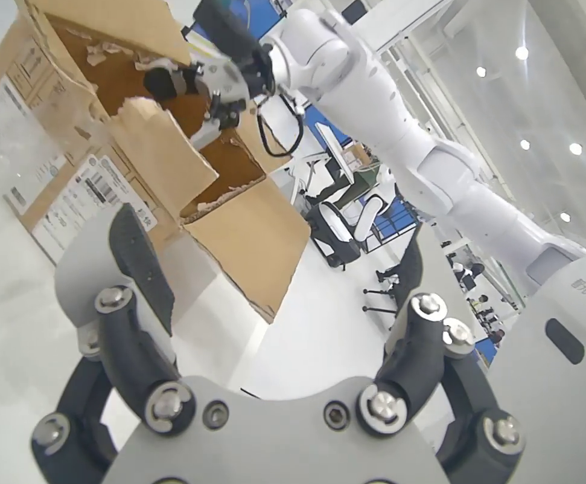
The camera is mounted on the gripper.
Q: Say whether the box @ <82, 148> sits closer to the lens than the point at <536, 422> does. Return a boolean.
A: true
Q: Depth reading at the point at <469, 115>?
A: 285.9in
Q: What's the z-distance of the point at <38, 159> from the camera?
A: 9.8in
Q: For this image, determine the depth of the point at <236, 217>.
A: 13.0in
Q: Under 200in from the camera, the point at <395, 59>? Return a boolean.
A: false
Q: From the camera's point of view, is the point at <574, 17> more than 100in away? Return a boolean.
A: true
